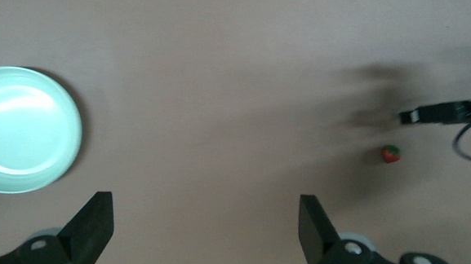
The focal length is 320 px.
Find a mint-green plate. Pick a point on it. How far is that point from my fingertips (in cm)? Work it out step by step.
Where the fingertips would meet: at (206, 212), depth ≈ 16.4 cm
Mint-green plate: at (21, 120), depth ≈ 50.4 cm
Ahead = object depth - fingertip depth = 50.4 - 16.4 = 34.0 cm
Right of the fingertips ≈ -31.8 cm
Down from the fingertips ≈ -1.9 cm
Distance = sqrt(ahead^2 + right^2 + down^2) = sqrt(34.0^2 + (-31.8)^2 + (-1.9)^2) = 46.6 cm
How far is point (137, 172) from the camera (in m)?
0.541
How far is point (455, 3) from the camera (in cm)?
61.8
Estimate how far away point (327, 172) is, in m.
0.596
